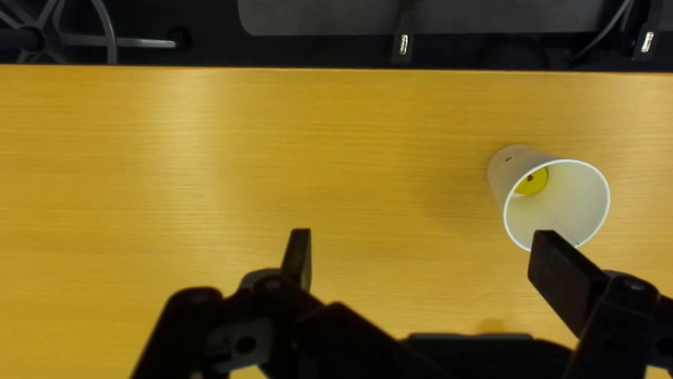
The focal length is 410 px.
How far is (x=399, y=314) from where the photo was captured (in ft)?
1.729

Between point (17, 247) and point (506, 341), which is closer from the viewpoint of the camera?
point (506, 341)

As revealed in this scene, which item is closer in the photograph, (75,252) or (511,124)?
(511,124)

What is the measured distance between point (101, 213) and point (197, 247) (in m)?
0.124

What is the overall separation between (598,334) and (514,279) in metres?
0.446

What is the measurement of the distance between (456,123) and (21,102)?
49.0cm

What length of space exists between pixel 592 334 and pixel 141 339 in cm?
61.7

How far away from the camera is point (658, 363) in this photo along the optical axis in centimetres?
11.2

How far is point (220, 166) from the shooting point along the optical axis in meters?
0.479

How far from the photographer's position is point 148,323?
56.9 centimetres

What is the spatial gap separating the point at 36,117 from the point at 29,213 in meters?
0.130

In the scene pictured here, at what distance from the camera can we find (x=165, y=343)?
0.302 ft

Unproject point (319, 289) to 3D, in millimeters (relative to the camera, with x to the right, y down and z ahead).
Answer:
(-21, 127, 523)

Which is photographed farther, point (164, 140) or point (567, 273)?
point (164, 140)

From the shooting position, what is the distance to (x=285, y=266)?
0.420 ft

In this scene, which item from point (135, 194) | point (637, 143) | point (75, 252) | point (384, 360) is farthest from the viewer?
point (75, 252)

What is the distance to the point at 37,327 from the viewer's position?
0.593m

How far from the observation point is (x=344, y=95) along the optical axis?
1.439ft

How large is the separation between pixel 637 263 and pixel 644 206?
0.073 metres

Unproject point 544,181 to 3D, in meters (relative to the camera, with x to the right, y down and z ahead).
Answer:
(0.229, -0.009, 0.445)

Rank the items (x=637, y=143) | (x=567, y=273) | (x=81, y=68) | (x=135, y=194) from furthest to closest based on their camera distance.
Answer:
(x=135, y=194) → (x=81, y=68) → (x=637, y=143) → (x=567, y=273)

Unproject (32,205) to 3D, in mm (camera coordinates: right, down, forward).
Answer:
(-379, 21, 522)

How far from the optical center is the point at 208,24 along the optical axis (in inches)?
33.54
